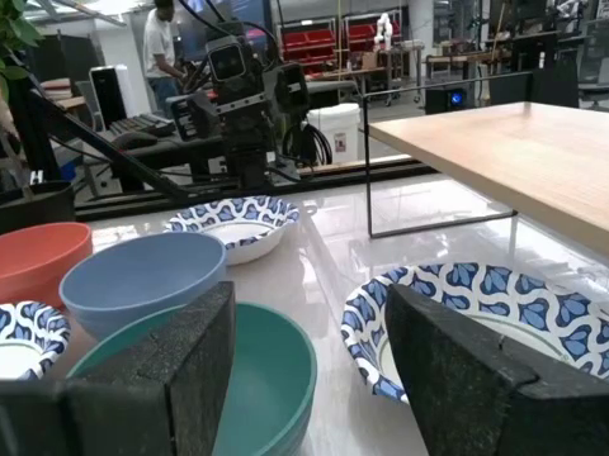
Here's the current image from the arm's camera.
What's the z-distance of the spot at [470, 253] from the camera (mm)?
514 mm

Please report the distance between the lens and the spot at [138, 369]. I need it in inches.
2.4 in

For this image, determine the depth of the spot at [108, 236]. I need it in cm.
67.5 cm

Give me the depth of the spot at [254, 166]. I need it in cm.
75.7 cm

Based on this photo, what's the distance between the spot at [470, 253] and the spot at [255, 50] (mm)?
395 mm

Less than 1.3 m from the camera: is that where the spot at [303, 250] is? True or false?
true

